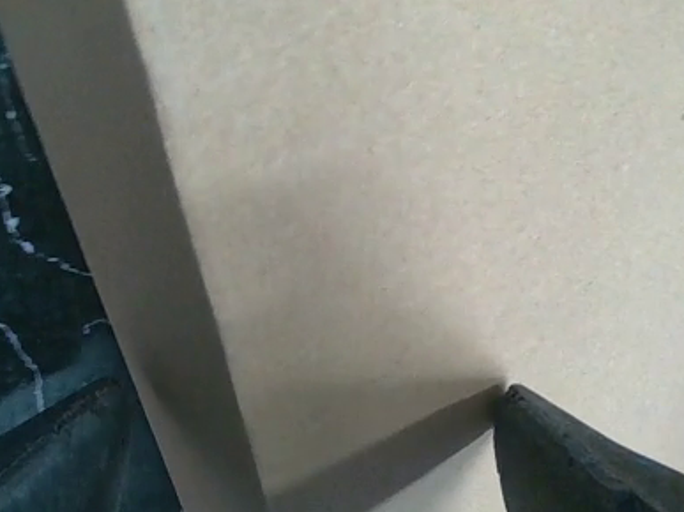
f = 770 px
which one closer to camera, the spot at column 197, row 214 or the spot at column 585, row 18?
spot at column 197, row 214
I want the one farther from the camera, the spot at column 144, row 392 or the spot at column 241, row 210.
spot at column 144, row 392
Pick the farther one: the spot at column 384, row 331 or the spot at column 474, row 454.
spot at column 474, row 454
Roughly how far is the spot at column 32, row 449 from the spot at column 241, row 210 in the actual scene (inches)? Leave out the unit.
1.6
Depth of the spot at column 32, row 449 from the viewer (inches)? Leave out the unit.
3.9
